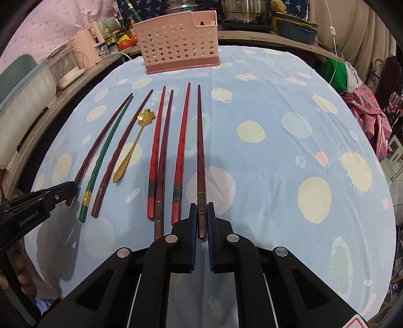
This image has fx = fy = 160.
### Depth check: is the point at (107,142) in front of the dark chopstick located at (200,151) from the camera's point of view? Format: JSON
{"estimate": false}

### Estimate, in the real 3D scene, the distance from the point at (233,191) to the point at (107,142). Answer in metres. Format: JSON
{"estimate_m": 0.19}

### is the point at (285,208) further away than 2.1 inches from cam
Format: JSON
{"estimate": true}

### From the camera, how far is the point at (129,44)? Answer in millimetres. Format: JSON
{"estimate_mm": 625}

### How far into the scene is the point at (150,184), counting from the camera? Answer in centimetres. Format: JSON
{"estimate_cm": 15}

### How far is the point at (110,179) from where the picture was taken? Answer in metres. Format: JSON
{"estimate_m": 0.16}

